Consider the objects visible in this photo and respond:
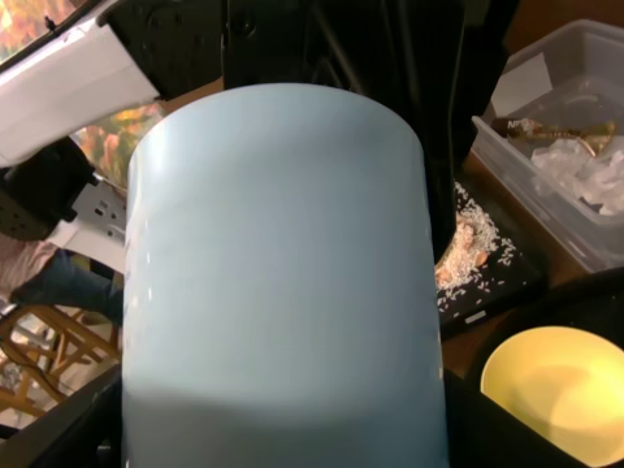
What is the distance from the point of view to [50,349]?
225.1 centimetres

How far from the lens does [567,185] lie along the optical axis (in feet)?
1.72

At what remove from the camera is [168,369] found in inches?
2.68

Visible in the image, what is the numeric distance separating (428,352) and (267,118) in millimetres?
52

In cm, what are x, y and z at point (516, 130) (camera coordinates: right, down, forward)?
(28.4, -14.5, 61.4)

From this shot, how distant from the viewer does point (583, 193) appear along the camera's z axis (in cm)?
50.8

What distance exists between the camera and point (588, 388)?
0.40 m

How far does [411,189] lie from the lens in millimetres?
87

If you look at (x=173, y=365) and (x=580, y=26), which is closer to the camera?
(x=173, y=365)

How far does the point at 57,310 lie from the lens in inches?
72.43

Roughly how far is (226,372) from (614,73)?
70.3cm

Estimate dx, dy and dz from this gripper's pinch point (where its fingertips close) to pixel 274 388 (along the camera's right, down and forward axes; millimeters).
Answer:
(3, -11, -30)

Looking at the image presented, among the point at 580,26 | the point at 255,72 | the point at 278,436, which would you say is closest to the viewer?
the point at 278,436

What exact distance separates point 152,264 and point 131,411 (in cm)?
2.7

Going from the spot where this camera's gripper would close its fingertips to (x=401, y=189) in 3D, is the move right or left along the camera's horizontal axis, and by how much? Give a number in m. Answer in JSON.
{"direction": "right", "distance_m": 0.026}

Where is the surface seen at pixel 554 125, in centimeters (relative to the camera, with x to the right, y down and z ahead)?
(34.2, -15.5, 62.9)

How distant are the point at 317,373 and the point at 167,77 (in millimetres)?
228

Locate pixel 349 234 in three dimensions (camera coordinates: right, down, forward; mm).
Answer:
(6, 0, 73)

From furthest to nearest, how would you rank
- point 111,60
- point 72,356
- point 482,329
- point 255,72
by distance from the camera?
point 72,356 > point 482,329 > point 111,60 > point 255,72

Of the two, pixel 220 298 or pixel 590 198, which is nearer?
pixel 220 298

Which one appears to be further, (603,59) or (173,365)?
(603,59)

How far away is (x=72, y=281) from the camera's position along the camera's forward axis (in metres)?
1.66

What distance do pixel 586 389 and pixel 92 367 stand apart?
7.916 feet

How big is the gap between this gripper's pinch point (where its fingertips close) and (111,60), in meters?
0.24

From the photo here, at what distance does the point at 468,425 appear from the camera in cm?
7.6

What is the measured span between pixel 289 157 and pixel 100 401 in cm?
5.6

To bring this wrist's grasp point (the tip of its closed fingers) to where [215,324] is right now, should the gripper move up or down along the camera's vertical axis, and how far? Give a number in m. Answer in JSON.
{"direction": "up", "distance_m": 0.020}
